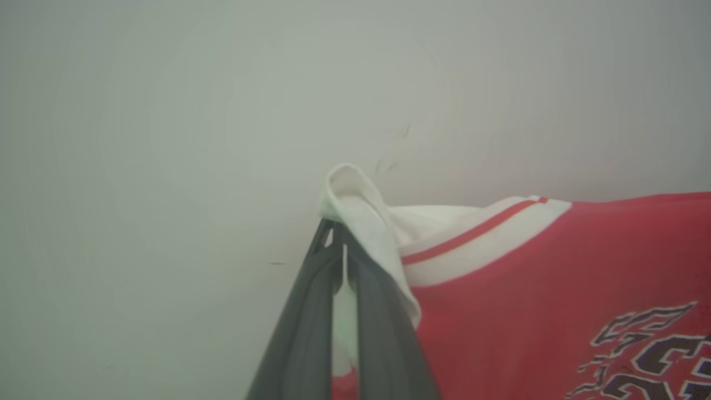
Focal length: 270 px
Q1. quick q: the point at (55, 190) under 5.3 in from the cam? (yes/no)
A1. no

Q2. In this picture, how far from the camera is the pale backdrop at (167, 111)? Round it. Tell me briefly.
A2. Looks like 9 in.

